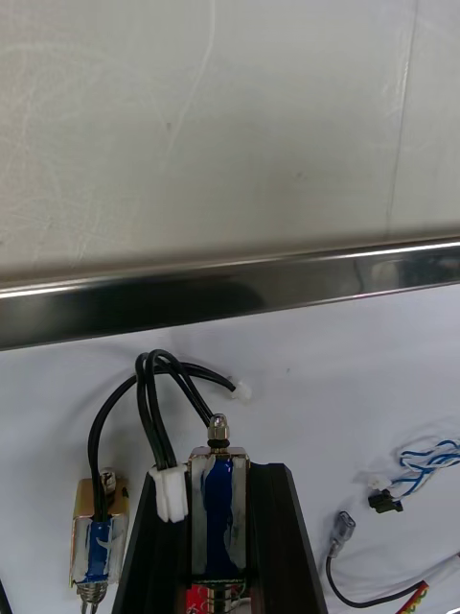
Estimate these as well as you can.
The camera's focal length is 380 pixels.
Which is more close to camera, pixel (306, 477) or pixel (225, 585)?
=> pixel (225, 585)
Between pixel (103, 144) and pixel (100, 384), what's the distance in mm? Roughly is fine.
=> 64 millimeters
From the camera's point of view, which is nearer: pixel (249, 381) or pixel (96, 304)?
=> pixel (96, 304)
